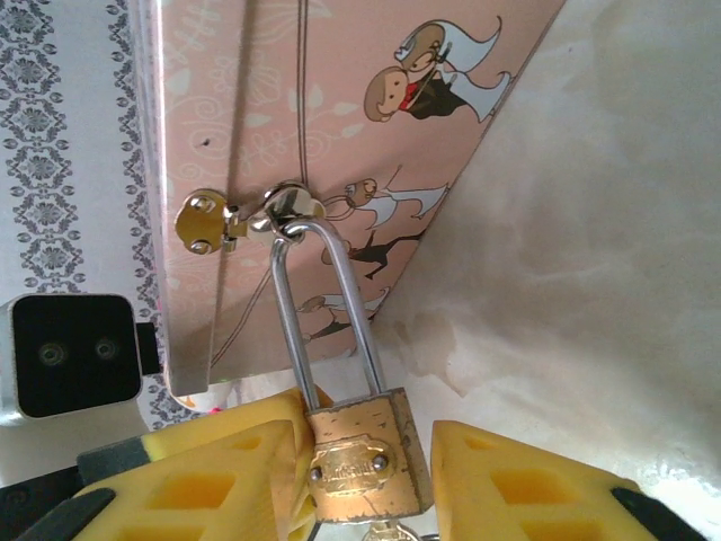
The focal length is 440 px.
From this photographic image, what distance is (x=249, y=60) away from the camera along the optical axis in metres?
0.078

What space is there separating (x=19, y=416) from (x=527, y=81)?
0.182 meters

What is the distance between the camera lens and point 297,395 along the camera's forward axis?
4.27 inches

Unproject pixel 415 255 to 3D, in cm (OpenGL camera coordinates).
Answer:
(1.9, 0.6, -16.2)

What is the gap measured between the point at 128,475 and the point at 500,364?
0.097 metres

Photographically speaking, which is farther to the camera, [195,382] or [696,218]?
[195,382]

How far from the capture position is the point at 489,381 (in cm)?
13.2

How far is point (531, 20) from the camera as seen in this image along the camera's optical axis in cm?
9.6

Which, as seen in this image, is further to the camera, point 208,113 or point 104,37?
point 104,37

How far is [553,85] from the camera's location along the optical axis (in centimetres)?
10.1

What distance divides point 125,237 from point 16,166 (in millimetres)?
154

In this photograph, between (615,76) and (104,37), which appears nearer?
(615,76)

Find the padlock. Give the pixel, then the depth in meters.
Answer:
[355, 469], 0.092 meters

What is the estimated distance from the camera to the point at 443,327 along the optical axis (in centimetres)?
15.0

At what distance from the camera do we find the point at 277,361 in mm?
191

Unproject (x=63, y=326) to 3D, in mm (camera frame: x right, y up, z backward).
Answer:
(-108, -20, -158)

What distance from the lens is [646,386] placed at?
8.9cm

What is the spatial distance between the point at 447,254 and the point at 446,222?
10mm
